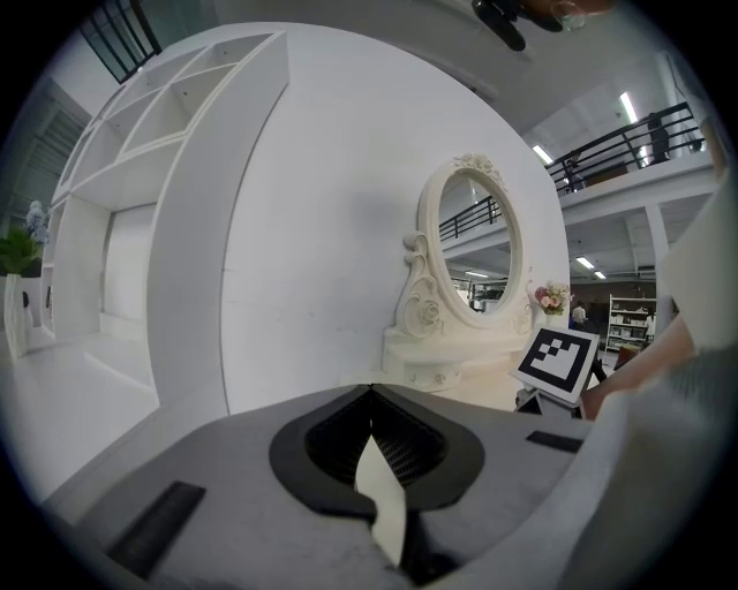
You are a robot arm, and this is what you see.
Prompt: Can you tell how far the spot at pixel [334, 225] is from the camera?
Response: 48.1 cm.

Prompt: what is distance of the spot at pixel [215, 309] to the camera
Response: 38.4 cm.

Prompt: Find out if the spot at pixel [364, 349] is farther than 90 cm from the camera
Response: No.

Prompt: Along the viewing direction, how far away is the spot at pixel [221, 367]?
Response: 40.2 cm.

